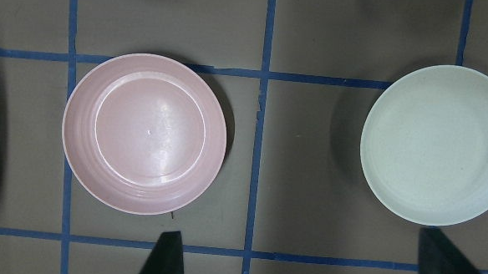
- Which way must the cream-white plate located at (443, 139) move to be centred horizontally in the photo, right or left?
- Left.
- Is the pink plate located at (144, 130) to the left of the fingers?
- Yes.
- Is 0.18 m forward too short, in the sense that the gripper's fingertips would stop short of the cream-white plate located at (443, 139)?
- Yes.
